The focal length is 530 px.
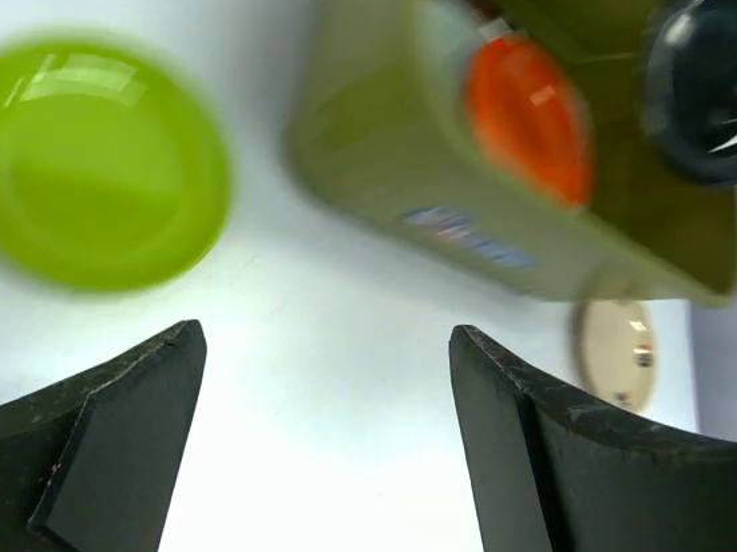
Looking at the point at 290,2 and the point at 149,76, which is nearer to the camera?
the point at 149,76

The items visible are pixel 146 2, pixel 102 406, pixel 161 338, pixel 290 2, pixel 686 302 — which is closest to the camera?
pixel 102 406

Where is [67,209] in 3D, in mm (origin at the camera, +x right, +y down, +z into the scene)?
(-165, -37, 278)

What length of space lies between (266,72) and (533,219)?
0.691ft

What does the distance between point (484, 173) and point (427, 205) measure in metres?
0.069

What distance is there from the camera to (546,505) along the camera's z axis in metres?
0.079

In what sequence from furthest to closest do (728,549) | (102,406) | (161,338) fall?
1. (161,338)
2. (102,406)
3. (728,549)

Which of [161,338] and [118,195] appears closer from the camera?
[161,338]

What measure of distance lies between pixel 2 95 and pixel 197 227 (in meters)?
0.121

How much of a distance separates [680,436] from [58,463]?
8.8 cm

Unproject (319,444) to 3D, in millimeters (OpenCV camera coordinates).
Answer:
(-34, 116, 359)

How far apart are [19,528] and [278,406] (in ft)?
0.930

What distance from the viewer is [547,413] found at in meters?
0.084

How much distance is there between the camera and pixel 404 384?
0.411 m

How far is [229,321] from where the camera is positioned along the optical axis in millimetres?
331

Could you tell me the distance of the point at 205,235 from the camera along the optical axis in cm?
31.6

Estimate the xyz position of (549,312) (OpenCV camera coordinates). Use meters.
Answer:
(0.182, 0.037, 0.539)

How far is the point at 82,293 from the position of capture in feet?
0.918

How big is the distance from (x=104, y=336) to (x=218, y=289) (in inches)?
2.86

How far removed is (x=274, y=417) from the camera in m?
0.341

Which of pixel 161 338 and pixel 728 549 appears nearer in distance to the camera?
pixel 728 549

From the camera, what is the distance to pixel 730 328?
2.523 feet

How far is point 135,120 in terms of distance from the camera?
0.306 metres
